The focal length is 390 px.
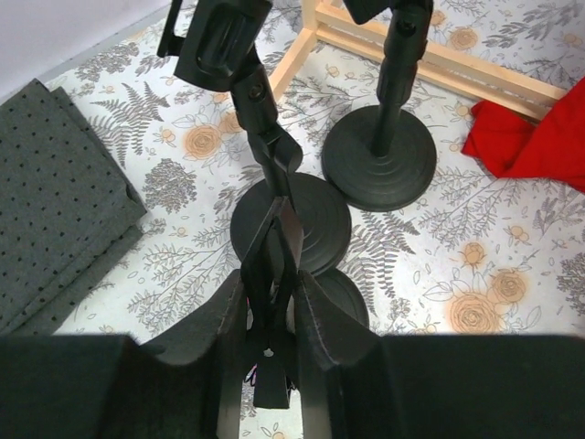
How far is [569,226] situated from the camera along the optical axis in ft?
1.171

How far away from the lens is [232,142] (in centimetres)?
41.5

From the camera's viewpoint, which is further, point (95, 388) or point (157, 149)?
point (157, 149)

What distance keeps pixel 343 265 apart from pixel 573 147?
219 mm

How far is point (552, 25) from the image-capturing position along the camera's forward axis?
41.9 centimetres

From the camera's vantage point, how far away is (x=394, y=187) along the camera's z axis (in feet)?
1.198

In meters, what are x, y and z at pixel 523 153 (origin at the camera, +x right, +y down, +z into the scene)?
(0.203, -0.058, 0.350)

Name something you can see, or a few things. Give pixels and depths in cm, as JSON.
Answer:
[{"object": "dark grey dotted mat", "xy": [0, 219], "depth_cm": 40.1}]

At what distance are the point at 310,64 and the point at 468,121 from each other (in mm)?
176

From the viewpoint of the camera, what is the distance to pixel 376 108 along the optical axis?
0.392 metres

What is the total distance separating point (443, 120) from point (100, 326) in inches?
15.55

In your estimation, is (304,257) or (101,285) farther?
(101,285)

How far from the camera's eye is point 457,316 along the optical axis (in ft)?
1.127

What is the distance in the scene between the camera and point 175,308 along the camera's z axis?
36.9cm

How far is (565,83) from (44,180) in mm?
541

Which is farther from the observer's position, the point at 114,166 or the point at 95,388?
the point at 114,166

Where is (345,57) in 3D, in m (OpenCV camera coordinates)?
(0.058, -0.178, 0.433)

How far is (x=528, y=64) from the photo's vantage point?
408 mm
